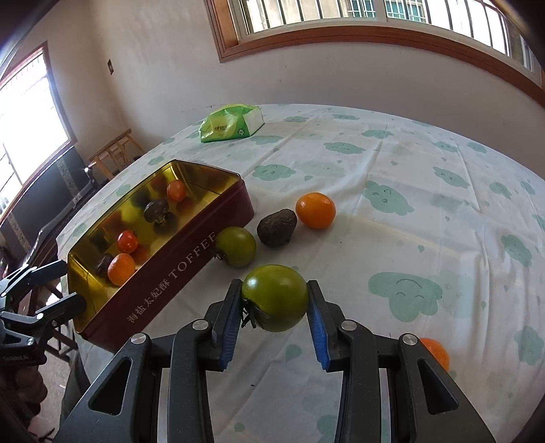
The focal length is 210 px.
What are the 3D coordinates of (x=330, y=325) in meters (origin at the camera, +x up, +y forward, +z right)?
(-0.040, 0.079, 0.024)

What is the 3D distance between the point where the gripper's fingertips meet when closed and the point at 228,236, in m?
0.069

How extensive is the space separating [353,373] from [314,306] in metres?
0.045

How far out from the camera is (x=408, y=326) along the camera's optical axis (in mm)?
123

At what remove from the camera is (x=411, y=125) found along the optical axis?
0.366m

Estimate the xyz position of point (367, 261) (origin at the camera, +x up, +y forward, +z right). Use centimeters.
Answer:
(-2.7, 17.1, 8.3)

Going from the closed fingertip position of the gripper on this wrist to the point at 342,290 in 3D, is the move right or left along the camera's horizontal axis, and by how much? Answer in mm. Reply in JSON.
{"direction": "right", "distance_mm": 55}

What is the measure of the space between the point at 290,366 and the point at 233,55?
1125 mm

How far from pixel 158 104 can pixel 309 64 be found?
1.352 meters

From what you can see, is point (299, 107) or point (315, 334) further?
point (299, 107)

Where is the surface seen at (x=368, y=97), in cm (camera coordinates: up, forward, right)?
(47.7, 58.6, 33.9)

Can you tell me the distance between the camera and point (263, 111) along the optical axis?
56.2 cm

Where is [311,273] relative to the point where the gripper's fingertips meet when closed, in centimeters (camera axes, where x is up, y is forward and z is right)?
(0.0, 4.5, 3.1)

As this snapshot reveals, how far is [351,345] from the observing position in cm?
6.7

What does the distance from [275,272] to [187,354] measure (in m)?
0.059

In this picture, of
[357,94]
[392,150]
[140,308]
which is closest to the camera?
[140,308]

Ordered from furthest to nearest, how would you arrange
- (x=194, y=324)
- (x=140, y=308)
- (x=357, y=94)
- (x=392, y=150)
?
(x=357, y=94) > (x=392, y=150) > (x=140, y=308) > (x=194, y=324)

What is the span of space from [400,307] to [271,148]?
1.066ft

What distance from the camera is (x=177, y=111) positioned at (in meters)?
1.256

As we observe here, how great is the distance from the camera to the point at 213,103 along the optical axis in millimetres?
1027

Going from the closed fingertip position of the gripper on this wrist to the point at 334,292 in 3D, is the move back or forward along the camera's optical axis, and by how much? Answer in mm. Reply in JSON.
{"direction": "forward", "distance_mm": 29}

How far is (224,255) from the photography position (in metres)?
0.174

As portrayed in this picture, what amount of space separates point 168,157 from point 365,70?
0.694m

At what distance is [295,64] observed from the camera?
2.102 feet

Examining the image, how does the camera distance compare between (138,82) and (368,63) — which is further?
(138,82)

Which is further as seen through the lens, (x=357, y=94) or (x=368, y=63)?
(x=357, y=94)

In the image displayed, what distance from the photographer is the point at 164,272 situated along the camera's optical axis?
0.163 meters
